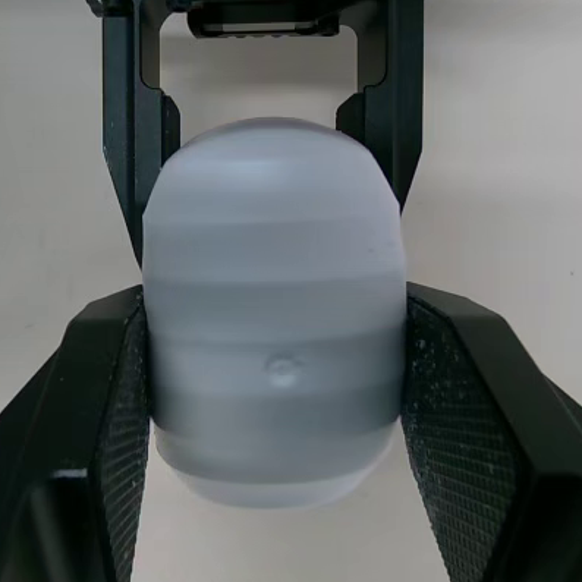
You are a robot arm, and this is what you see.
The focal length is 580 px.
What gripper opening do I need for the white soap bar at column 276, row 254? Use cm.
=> around 3.9 cm
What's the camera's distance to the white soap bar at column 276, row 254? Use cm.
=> around 7.9 cm
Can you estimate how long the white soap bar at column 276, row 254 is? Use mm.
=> around 61 mm
